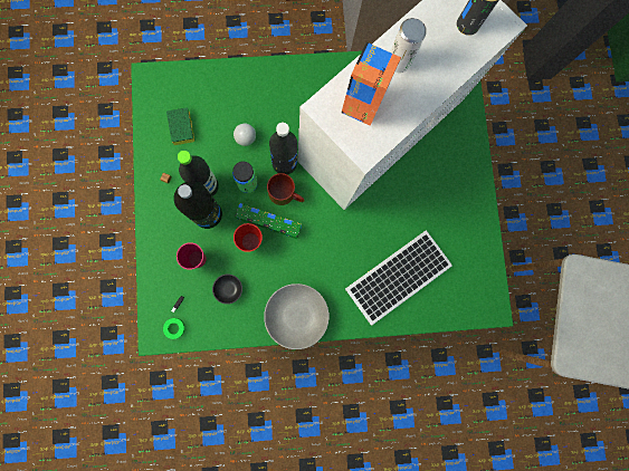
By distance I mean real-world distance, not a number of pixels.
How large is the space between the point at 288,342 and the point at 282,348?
0.783 metres

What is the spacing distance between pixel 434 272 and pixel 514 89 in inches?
53.89

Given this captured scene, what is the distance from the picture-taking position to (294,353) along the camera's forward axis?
2.123 m

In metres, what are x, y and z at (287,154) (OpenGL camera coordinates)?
(-0.071, 0.214, -1.269)

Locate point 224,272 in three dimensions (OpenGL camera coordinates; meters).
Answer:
(-0.266, -0.110, -1.412)

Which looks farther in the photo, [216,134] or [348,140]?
[216,134]

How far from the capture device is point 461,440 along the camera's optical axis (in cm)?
210.8

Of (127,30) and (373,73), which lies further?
(127,30)

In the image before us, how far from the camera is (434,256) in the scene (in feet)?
4.695

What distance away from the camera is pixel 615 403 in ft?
7.088

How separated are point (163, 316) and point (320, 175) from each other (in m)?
0.606

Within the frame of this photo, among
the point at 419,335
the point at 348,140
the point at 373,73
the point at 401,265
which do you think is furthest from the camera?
the point at 419,335

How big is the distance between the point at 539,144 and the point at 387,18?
0.956 metres

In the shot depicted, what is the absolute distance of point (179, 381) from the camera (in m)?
2.084

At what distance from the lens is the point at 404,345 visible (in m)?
2.150

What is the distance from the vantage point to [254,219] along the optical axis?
4.580 ft

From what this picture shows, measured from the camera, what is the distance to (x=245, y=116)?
1.478m
